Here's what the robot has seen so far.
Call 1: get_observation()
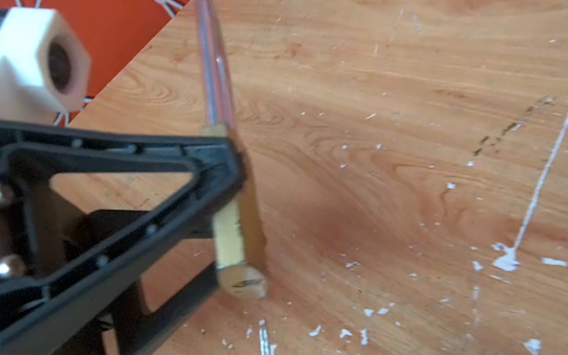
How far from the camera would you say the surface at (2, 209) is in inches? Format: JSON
{"estimate_in": 4.6}
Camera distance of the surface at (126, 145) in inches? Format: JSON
{"estimate_in": 5.2}
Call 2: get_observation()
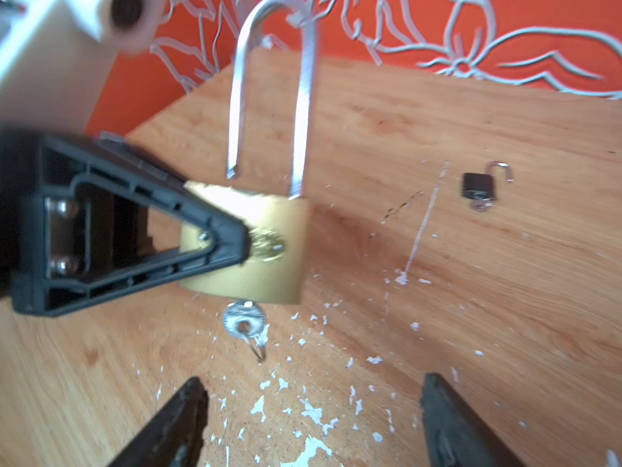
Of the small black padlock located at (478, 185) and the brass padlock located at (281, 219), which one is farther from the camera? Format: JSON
{"estimate": "small black padlock"}
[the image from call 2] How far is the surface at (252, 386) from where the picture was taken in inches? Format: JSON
{"estimate_in": 10.2}
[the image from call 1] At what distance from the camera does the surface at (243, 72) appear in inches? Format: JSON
{"estimate_in": 18.1}
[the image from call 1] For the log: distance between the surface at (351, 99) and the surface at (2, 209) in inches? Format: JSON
{"estimate_in": 11.0}
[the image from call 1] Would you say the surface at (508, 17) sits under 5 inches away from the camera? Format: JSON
{"estimate": false}
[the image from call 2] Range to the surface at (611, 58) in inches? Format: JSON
{"estimate_in": 14.8}
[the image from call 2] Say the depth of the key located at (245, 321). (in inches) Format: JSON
{"estimate_in": 5.7}
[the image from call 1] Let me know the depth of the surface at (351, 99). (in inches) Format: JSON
{"estimate_in": 14.0}
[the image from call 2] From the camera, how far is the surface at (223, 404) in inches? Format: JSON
{"estimate_in": 10.1}
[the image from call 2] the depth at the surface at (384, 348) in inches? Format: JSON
{"estimate_in": 10.1}
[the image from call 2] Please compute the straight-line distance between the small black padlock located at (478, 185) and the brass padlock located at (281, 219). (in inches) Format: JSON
{"estimate_in": 11.1}
